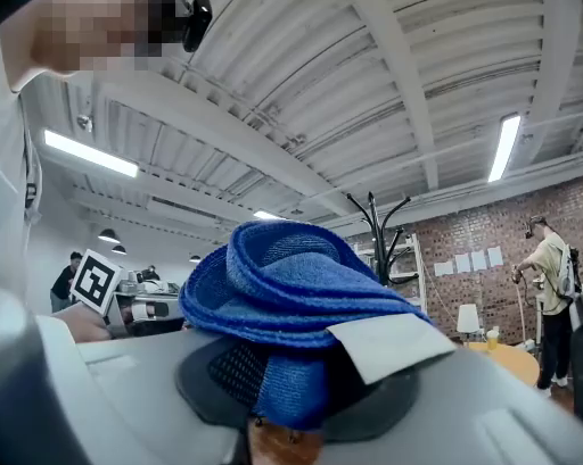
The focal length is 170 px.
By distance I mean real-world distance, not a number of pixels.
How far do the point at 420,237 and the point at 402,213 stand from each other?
0.533 metres

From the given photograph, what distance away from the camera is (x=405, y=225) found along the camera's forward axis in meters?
2.626

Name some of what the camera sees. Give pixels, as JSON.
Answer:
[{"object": "blue cloth", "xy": [281, 284]}]

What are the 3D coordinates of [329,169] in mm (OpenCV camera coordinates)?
(531, -887, 2299)

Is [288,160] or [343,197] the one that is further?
[343,197]

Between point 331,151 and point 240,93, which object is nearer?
point 240,93

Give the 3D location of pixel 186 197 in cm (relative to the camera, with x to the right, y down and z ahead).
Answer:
(-182.1, -60.1, 271.1)

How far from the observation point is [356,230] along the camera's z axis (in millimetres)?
3266

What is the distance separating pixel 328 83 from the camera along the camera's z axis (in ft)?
3.753

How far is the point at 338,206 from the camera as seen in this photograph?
8.845 feet

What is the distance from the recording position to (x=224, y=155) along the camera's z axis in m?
2.015

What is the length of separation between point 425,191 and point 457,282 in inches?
65.73

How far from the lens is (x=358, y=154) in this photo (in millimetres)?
1958

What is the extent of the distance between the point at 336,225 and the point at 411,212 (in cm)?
145.3

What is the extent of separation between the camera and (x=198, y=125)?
1219 millimetres

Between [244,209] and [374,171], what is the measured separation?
8.336ft

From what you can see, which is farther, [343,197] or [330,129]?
[343,197]

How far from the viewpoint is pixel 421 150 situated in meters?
1.424
